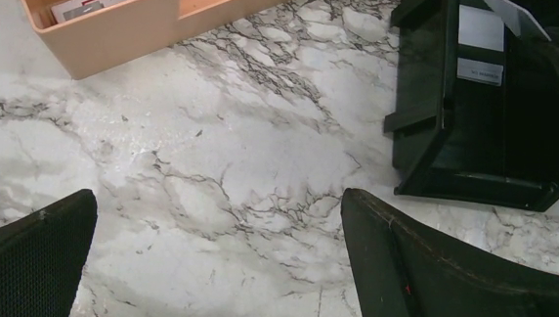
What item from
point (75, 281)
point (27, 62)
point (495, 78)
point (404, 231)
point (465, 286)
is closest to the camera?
point (465, 286)

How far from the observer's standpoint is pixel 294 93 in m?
0.333

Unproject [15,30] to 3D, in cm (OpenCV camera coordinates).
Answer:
(-19.2, -9.3, 28.7)

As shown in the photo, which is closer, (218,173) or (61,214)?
(61,214)

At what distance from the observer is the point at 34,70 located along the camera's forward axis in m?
0.287

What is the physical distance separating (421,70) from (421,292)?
9.67 inches

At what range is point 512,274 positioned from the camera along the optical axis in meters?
0.077

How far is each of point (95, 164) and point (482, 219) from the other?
0.306m

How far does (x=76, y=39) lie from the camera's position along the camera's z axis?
0.764 feet

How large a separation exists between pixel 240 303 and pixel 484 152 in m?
0.233

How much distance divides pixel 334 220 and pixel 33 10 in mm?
247

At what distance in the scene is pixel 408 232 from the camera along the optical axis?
10.4cm

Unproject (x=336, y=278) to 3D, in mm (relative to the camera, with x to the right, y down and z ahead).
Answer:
(42, 90, 326)

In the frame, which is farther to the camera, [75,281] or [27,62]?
[27,62]

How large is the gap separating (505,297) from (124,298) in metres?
0.275

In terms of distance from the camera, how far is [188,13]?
1.005ft

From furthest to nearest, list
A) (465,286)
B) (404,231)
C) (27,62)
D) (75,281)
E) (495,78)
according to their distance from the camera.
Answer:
(495,78) > (27,62) > (75,281) > (404,231) > (465,286)

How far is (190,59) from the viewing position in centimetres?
31.6

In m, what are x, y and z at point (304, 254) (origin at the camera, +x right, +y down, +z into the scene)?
(0.018, 0.072, 0.322)

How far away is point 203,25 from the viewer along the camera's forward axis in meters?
0.309

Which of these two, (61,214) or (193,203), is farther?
(193,203)

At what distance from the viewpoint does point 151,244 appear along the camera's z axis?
295 millimetres

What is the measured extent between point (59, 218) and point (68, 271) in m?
0.018
